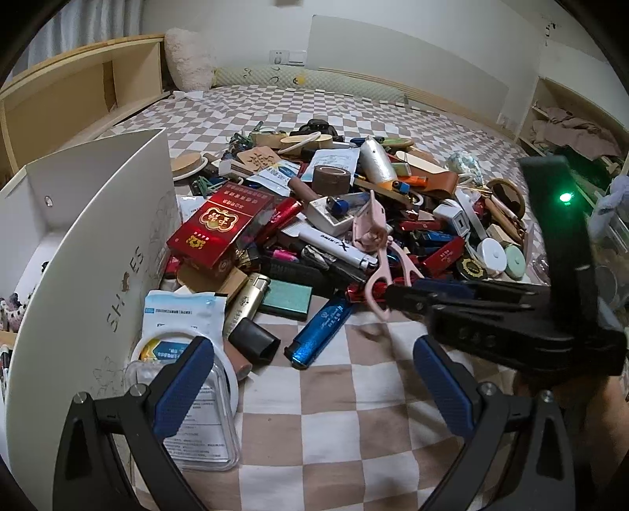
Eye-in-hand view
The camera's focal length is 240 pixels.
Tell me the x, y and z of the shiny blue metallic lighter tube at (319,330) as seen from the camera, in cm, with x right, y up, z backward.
(0.6, -4.8, -18.5)
